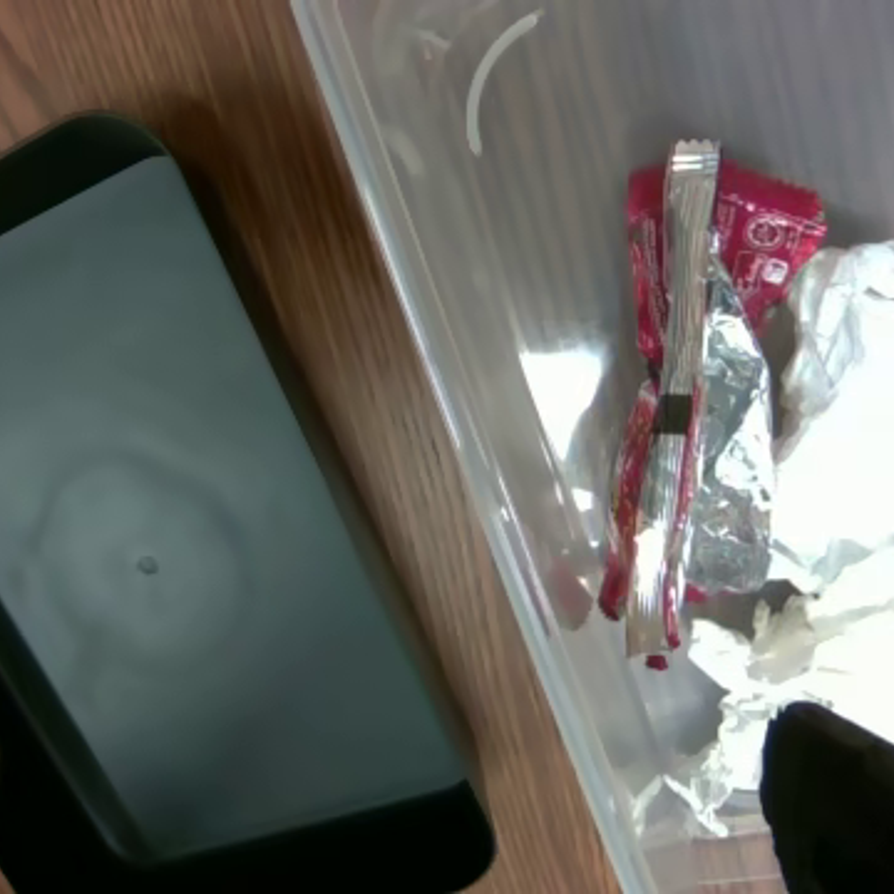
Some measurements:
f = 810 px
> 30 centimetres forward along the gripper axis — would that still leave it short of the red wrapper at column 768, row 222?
No
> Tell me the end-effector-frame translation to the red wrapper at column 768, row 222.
Right by 9.6 centimetres, up by 3.5 centimetres, forward by 13.2 centimetres
